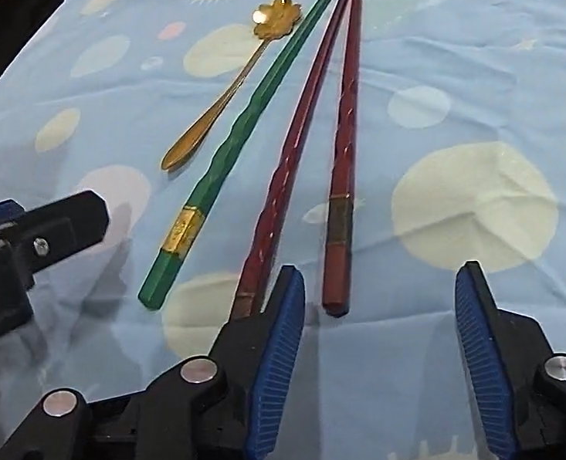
Please tell me the depth of the spot at 148,412 as seen from the camera. Use meters. Tell me briefly.
Answer:
Roughly 0.074 metres from the viewpoint.
How far is the spot at 205,350 from me, looking through this camera, in meters? Answer in a sentence.
Answer:
It's 0.147 metres away.
Depth of the spot at 354,93 from the viewer, in meters? Answer in a sentence.
Answer:
That's 0.187 metres.
What's the range from the camera to the spot at 301,306, in meters? Tell me briefly.
Answer:
Roughly 0.119 metres.
Assess if the spot at 113,96 is at a larger distance from the camera than the spot at 463,206. (Y/N)
Answer:
Y
